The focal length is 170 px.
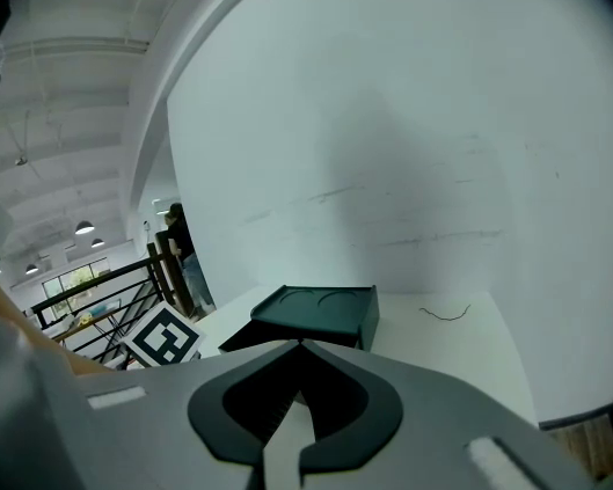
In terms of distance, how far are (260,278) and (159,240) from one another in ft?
6.44

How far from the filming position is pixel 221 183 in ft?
2.28

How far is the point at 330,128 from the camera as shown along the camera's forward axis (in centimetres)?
40.5

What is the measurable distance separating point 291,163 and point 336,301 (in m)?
0.40

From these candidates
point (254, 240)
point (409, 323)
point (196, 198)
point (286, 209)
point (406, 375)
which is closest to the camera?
point (406, 375)

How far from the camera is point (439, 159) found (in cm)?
30.0

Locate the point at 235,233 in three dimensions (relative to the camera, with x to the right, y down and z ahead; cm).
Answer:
(-30.6, -5.3, 72.8)

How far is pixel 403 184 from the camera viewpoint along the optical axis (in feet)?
1.17

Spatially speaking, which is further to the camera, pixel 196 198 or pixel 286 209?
pixel 196 198

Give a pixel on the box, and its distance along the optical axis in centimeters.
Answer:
(321,309), 33.0 centimeters

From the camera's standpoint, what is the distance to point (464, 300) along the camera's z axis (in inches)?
11.97

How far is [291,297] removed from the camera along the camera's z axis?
0.41m

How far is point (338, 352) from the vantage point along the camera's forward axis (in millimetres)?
83

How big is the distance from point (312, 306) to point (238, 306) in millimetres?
352

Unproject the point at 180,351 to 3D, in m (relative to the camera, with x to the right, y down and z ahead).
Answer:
(-0.134, 0.111, 0.141)

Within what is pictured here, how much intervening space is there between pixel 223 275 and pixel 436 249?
949 mm

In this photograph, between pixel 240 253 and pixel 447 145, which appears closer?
pixel 447 145

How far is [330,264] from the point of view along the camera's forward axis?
0.52 metres
